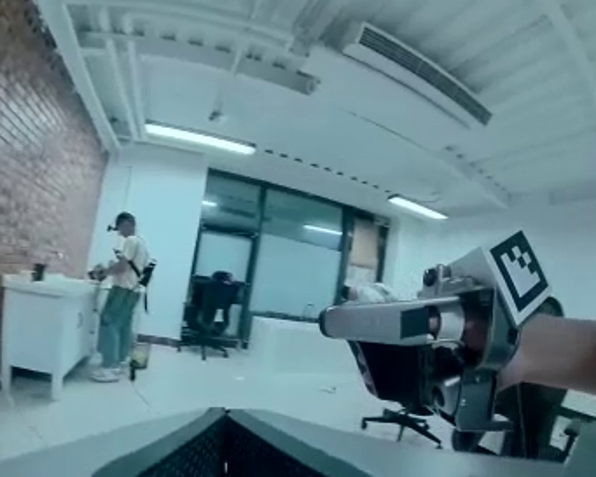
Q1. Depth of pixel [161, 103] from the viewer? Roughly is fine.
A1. 2.6 meters

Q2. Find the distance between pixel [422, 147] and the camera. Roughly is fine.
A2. 2.7 meters

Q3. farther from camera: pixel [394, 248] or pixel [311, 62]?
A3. pixel [394, 248]

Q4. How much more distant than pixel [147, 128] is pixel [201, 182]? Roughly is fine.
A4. 1.1 meters

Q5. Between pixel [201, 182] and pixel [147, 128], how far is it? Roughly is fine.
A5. 1.2 meters

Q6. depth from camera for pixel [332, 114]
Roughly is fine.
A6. 2.8 meters

